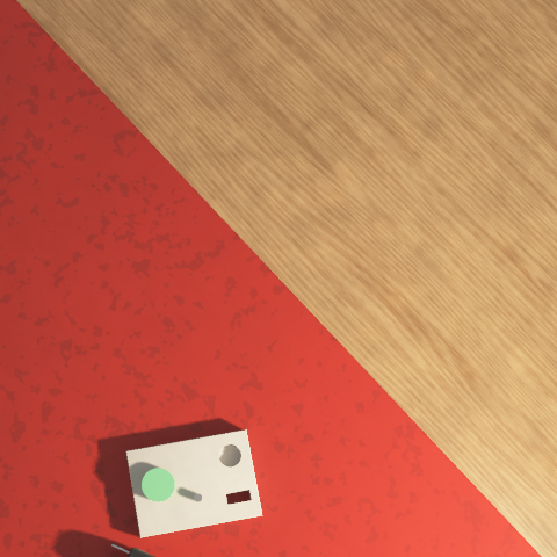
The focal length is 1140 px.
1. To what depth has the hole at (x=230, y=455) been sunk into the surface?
about 0.3 in
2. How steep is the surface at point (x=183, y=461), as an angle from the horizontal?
about 0 deg
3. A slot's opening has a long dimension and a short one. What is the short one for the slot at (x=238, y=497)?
about 0.3 in
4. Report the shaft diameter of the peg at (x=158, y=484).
about 1.0 in
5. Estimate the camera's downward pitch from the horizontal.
about 76 deg
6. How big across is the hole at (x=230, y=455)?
about 0.7 in
